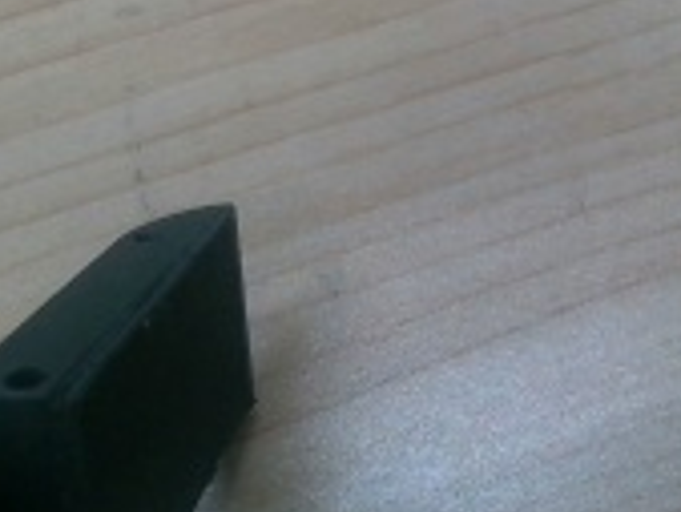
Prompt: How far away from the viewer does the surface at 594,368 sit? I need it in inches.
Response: 4.1

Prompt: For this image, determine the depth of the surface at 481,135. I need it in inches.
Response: 4.7

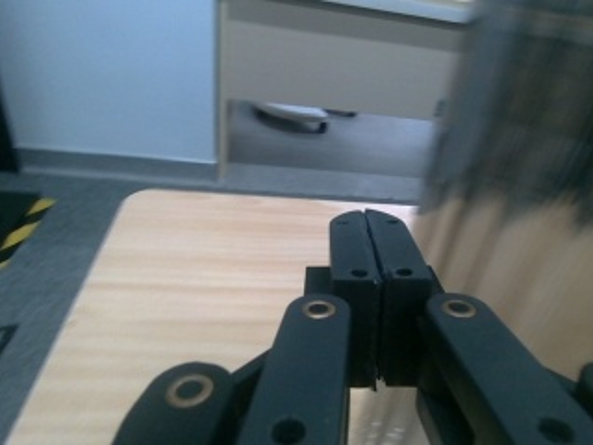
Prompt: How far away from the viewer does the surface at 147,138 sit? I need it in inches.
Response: 56.7

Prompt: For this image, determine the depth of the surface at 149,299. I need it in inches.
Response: 11.9

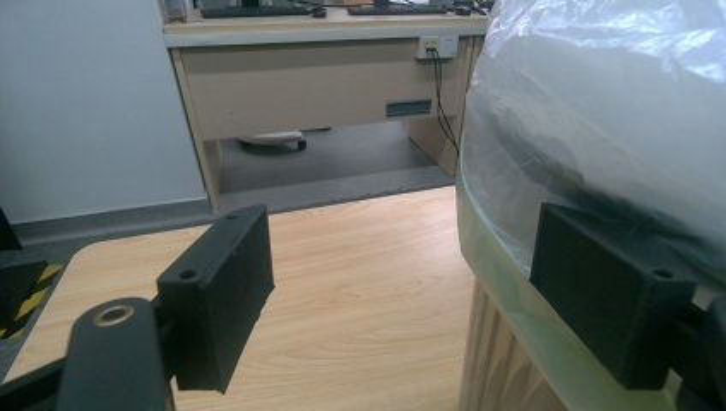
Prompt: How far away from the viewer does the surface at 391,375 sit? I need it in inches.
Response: 12.6

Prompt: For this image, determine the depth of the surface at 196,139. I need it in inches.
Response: 55.9

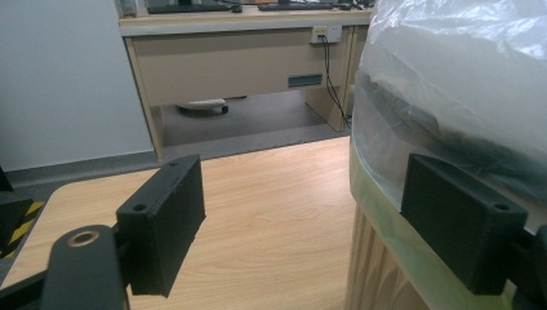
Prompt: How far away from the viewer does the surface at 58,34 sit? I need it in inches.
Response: 45.5

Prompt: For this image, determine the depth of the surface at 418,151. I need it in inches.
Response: 3.6

